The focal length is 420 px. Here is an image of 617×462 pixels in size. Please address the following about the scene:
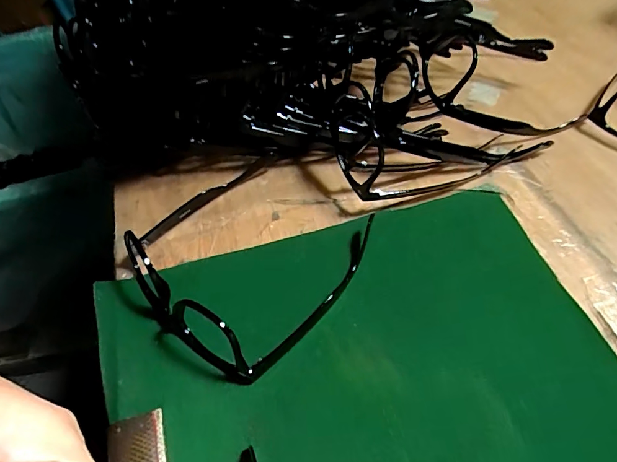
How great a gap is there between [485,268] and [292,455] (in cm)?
19.0

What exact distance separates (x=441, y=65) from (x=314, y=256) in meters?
0.28

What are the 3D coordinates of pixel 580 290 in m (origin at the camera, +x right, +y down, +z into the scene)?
(0.194, 0.042, 0.300)

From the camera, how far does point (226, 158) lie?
0.39 meters

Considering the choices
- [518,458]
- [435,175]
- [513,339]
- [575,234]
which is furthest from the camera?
[435,175]

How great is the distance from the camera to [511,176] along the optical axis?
0.36m

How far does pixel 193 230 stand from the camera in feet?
1.15

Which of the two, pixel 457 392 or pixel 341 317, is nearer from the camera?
pixel 457 392

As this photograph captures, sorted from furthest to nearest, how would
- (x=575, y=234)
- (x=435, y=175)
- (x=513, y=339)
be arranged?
1. (x=435, y=175)
2. (x=575, y=234)
3. (x=513, y=339)

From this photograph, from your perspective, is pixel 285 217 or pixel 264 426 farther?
pixel 285 217

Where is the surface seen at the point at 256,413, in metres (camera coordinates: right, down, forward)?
(-0.033, 0.114, 0.259)

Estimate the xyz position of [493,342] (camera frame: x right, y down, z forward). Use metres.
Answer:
(0.124, 0.075, 0.282)

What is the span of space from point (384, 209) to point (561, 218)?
0.14 m

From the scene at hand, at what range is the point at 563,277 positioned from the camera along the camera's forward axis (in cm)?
30.7

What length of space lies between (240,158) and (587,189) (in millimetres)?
302

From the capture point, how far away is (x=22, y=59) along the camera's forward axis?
0.78 m

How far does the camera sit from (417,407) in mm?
256

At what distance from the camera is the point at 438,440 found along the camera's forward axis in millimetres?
245

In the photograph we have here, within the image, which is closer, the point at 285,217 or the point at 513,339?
the point at 513,339

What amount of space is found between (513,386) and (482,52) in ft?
1.16

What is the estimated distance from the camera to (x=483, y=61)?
1.475ft

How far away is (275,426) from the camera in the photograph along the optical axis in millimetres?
254

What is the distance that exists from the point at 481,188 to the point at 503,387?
6.58 inches
